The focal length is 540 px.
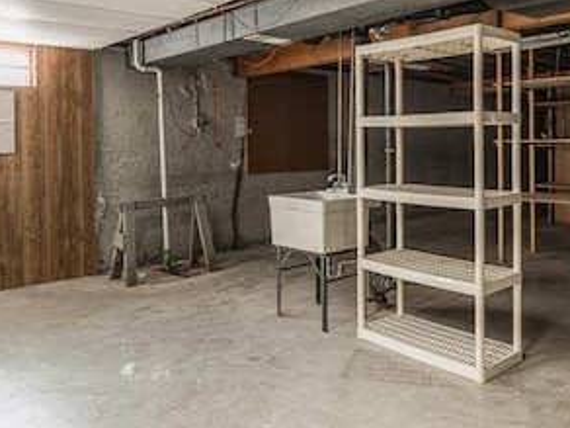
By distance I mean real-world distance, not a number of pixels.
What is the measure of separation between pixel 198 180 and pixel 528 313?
3703 millimetres

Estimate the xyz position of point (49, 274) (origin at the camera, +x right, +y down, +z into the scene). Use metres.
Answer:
(-2.12, 0.52, 5.29)

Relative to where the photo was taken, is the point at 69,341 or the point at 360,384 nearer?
the point at 360,384

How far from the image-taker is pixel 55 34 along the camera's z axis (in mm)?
4521

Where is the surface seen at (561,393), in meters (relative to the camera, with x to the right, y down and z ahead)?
(1.34, 0.86, 2.59)

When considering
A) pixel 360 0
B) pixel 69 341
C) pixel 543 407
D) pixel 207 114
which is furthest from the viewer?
pixel 207 114

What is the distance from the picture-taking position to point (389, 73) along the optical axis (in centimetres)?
419

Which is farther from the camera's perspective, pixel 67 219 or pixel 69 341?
pixel 67 219

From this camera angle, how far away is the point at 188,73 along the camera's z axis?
5.86 m

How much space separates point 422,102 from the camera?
859 cm

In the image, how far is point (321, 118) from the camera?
24.0 feet

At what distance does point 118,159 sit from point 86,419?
3360mm

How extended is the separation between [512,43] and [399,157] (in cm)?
103

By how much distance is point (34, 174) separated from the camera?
5.11 meters

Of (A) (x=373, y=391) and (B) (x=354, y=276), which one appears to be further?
(B) (x=354, y=276)

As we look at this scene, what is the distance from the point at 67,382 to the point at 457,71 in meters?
5.77

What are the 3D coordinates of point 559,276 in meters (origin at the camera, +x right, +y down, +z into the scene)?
(2.46, 0.55, 4.70)

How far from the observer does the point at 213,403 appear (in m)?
2.71

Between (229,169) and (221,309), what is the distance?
2523 mm

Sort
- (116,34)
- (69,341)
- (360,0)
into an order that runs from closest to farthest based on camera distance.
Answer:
(360,0) < (69,341) < (116,34)

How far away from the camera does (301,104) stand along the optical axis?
7.04 metres

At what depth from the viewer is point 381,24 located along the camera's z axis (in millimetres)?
3945

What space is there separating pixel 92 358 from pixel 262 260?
2.61m
